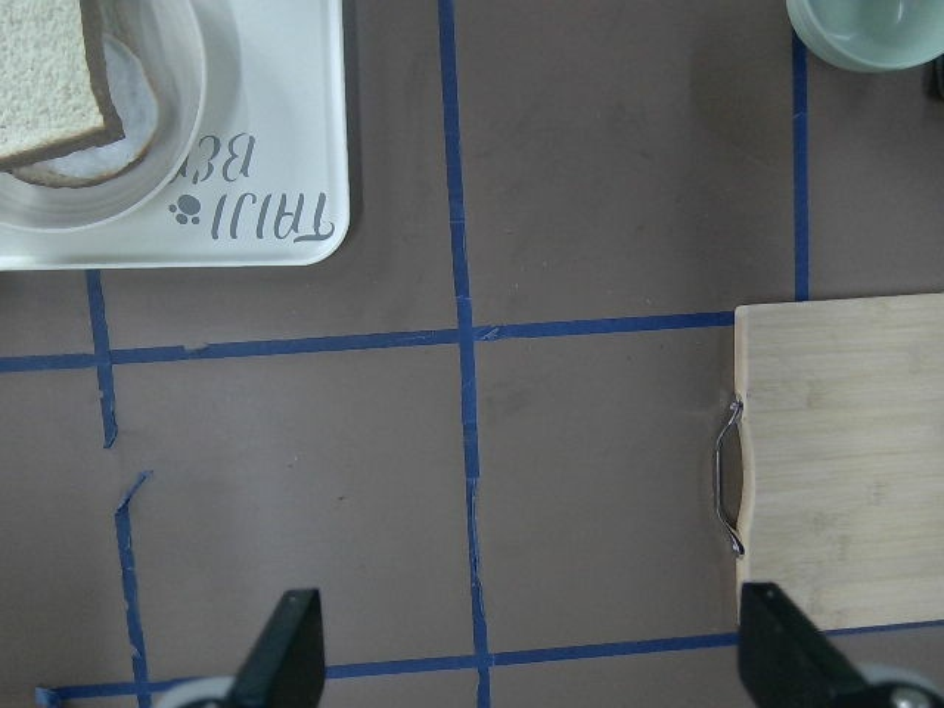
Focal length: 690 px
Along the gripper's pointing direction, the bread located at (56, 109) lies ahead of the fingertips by 25 centimeters.
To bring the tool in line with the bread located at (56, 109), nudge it left.
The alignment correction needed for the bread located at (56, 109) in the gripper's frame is 25 centimeters left and 17 centimeters up.
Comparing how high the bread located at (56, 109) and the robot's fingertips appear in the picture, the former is higher.
